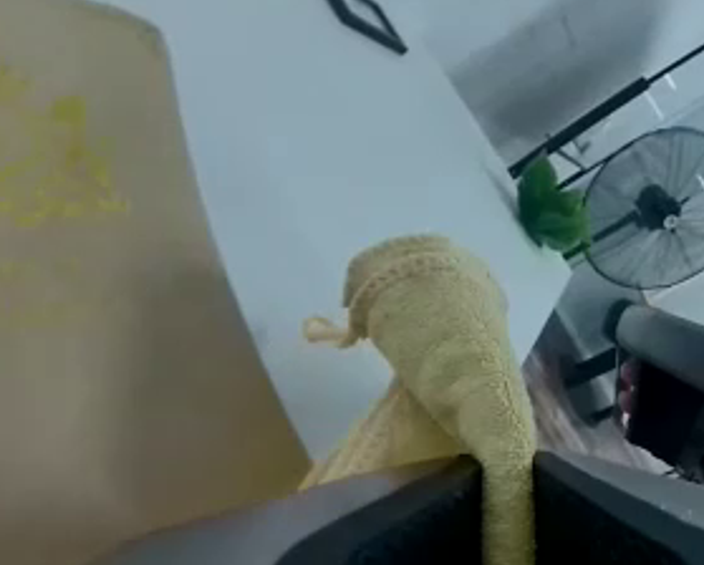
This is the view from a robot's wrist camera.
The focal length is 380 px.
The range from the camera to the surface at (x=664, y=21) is 39.7 inches.
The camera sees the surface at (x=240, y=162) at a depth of 9.6 inches.
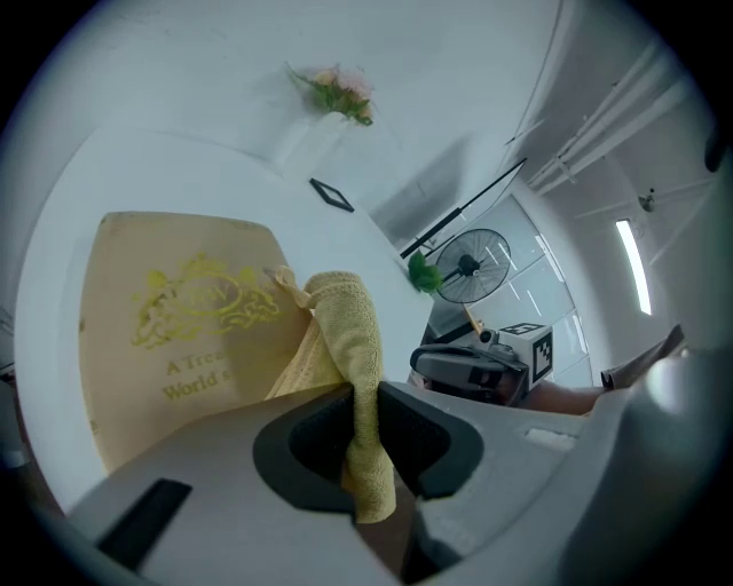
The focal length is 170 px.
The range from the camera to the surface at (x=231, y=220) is 5.2 inches.
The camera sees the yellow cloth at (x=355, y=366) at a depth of 4.0 inches.
